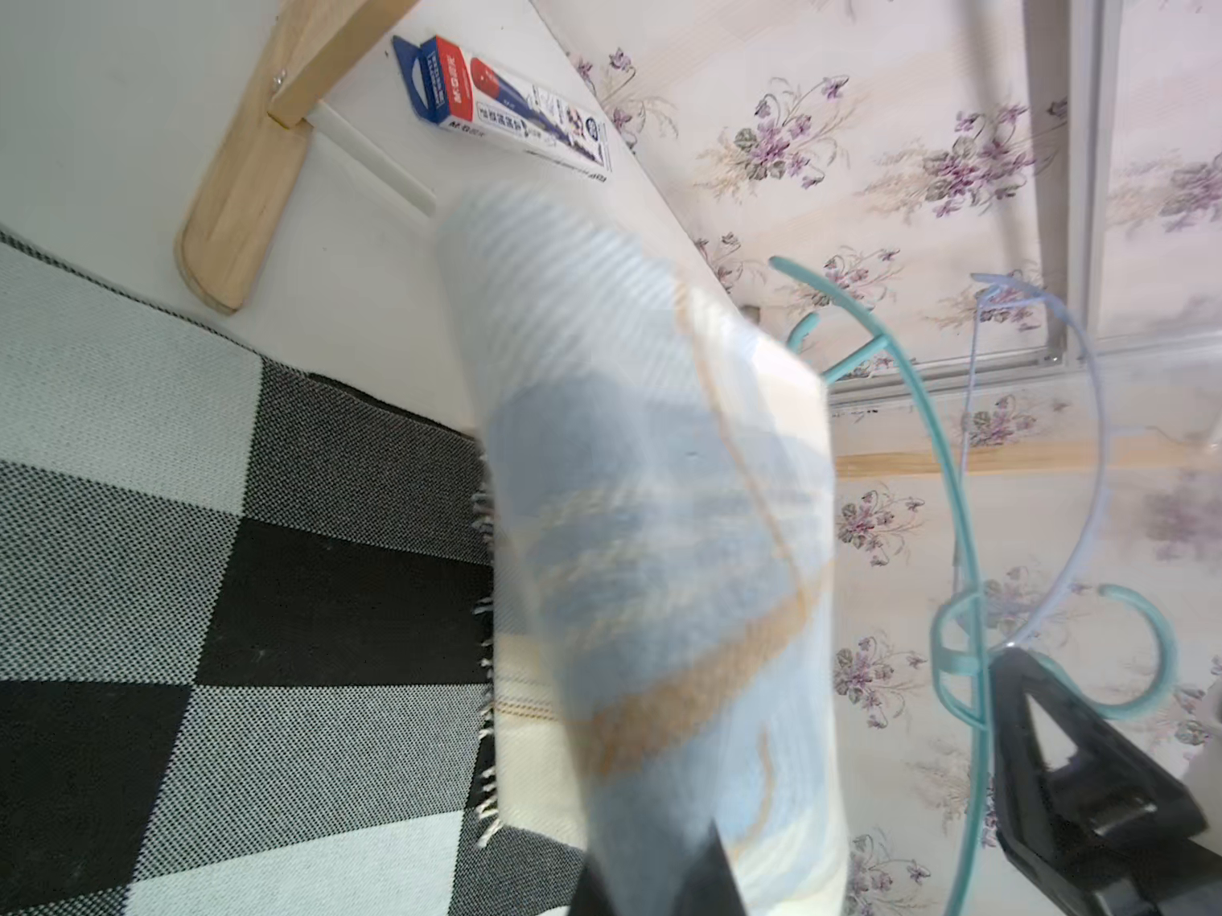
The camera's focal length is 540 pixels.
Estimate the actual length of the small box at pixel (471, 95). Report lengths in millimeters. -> 190
